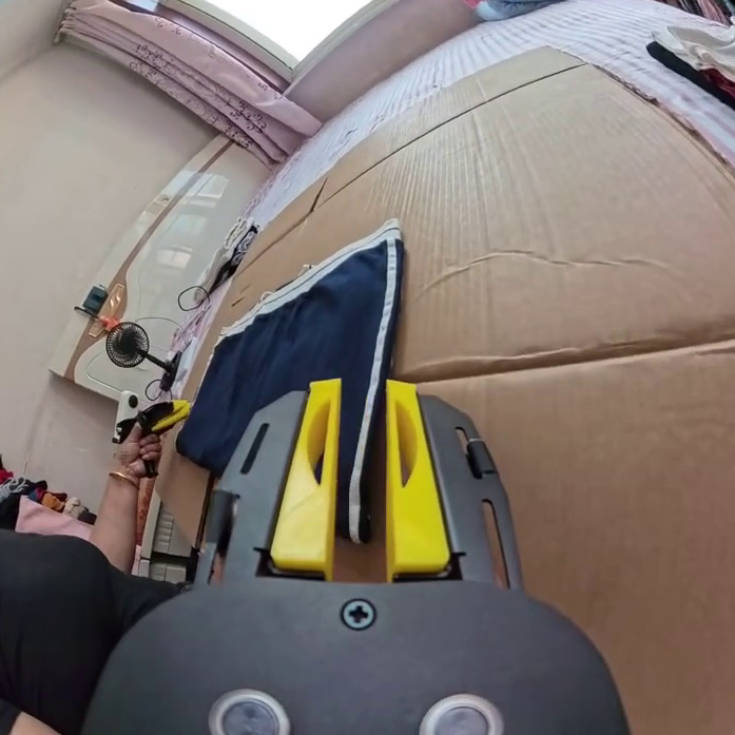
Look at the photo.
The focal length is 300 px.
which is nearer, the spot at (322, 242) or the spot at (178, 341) The spot at (322, 242).
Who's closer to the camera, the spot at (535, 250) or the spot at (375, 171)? The spot at (535, 250).
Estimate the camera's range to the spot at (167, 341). About 67.2 inches.
